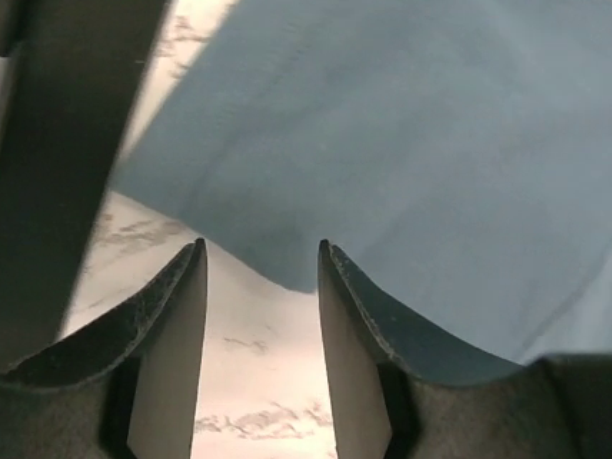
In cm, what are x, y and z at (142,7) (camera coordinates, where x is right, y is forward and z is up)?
(-4.5, 14.8, 6.1)

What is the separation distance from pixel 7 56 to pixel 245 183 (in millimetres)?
79

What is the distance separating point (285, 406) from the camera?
9.56 inches

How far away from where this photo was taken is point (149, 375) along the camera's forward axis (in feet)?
0.265

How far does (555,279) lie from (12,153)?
0.212 m

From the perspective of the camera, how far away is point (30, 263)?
179 mm

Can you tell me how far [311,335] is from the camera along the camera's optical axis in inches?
8.87

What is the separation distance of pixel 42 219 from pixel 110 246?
0.023 m

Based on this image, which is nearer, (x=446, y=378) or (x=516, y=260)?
(x=446, y=378)

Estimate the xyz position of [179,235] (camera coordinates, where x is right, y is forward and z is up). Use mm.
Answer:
(-43, 187, -2)

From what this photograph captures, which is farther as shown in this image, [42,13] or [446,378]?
[42,13]

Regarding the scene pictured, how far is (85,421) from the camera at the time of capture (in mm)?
54

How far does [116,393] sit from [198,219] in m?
0.122

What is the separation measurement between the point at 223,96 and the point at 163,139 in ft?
0.075

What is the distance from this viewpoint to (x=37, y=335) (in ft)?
0.635

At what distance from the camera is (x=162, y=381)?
90mm

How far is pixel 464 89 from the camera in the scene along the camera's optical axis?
18.5cm

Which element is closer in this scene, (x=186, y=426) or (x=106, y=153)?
(x=186, y=426)

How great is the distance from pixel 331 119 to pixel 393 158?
0.028 m

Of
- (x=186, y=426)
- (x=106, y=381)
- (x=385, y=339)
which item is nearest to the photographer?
(x=106, y=381)

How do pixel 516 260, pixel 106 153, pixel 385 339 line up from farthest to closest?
pixel 516 260
pixel 106 153
pixel 385 339

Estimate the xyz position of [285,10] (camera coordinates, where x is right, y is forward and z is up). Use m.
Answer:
(-0.006, 0.158, 0.063)

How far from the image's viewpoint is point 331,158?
186mm
